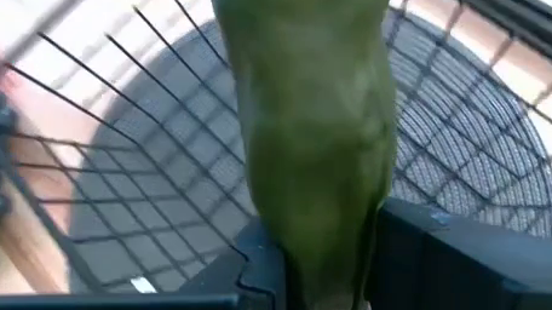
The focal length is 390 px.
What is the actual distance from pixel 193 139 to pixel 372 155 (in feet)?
0.87

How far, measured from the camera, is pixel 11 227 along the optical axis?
13.28 inches

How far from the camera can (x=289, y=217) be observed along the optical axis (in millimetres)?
79

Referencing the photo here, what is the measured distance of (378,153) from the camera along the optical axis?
0.08m

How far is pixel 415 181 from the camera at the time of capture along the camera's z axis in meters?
0.29

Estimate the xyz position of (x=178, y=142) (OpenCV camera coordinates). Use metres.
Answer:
(-0.082, -0.011, 0.330)

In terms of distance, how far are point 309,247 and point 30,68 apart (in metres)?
0.40

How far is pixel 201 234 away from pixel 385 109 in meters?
0.25

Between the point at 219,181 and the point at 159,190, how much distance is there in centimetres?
5.2

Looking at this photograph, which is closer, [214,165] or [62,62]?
[214,165]

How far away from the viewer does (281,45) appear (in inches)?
2.78

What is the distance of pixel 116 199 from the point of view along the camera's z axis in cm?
32.8

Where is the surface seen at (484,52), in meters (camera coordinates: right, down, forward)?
(0.167, -0.082, 0.306)

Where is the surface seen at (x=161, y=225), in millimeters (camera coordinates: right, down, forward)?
(-91, 57, 316)

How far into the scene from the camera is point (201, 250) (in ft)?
1.00

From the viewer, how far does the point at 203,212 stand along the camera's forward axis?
31.3cm

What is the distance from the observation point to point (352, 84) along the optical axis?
74 millimetres

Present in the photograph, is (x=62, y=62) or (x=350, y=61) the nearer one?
(x=350, y=61)

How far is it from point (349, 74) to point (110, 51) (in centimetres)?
34.8

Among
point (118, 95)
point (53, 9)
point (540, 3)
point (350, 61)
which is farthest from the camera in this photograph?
point (53, 9)

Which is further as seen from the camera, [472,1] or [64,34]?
[64,34]

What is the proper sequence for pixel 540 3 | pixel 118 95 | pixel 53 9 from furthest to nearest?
pixel 53 9 → pixel 118 95 → pixel 540 3

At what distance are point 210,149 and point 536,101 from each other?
25.7cm
